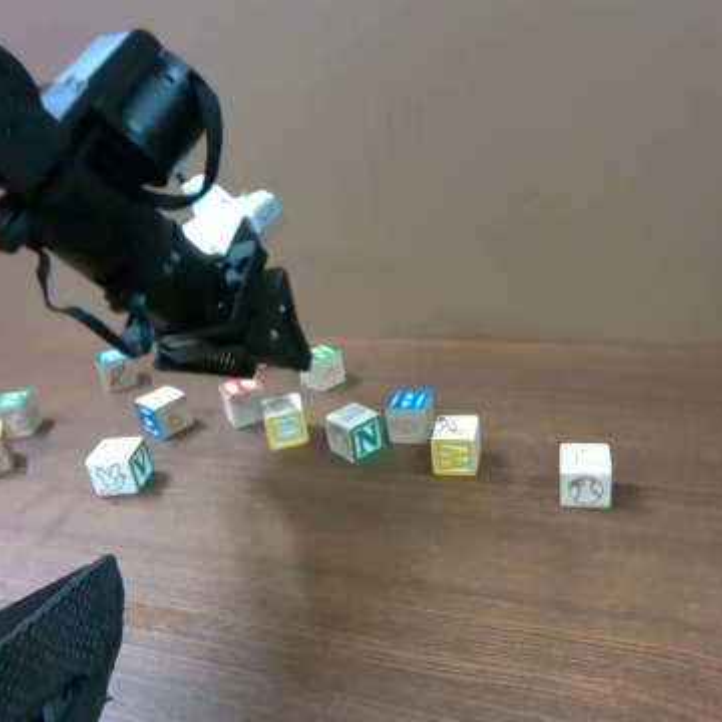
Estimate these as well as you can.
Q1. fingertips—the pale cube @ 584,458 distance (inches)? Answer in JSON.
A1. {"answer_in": 12.5}

